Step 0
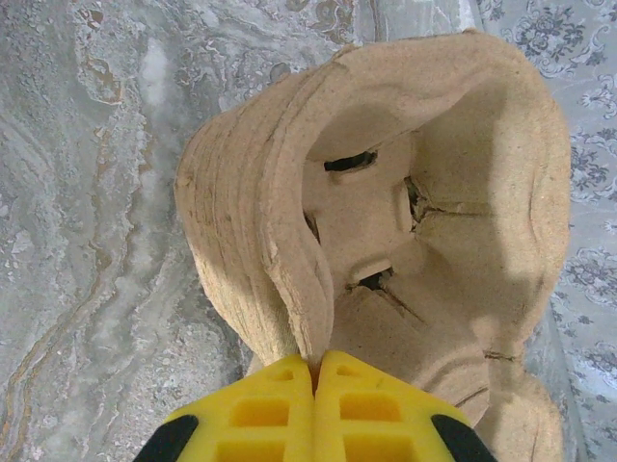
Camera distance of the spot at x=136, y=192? ~19 centimetres
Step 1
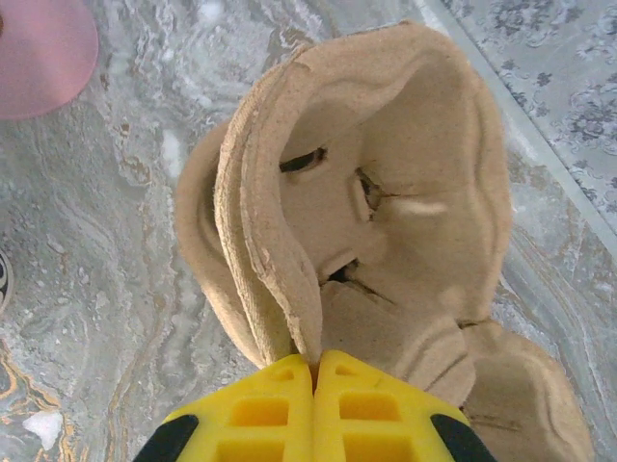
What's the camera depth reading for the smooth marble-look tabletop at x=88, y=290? ~23 centimetres
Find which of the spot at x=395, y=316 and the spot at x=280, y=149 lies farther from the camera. The spot at x=395, y=316
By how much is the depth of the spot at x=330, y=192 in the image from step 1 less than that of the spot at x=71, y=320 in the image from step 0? 4 centimetres
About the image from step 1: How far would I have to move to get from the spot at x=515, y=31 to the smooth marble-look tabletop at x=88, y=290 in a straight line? ~39 centimetres
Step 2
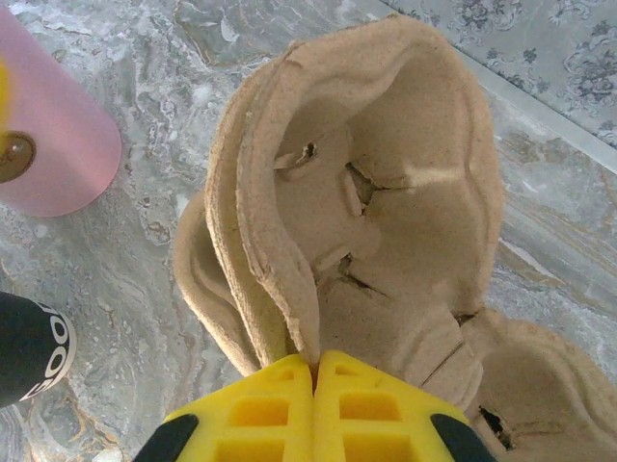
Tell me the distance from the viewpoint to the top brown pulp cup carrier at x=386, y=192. ~15 centimetres
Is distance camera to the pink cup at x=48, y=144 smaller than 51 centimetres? Yes
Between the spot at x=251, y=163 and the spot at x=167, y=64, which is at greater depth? The spot at x=167, y=64
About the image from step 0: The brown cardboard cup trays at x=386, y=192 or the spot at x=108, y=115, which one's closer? The brown cardboard cup trays at x=386, y=192
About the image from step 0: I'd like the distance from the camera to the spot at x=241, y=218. ~8 centimetres
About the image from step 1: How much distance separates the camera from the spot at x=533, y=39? ~31 centimetres
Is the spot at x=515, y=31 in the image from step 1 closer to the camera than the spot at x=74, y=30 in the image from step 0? No
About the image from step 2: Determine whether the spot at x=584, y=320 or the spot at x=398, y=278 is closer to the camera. The spot at x=398, y=278
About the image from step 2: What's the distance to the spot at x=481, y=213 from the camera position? ~14 centimetres
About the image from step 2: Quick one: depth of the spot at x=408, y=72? ~11 centimetres
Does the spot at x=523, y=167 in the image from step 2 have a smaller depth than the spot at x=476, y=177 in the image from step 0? No
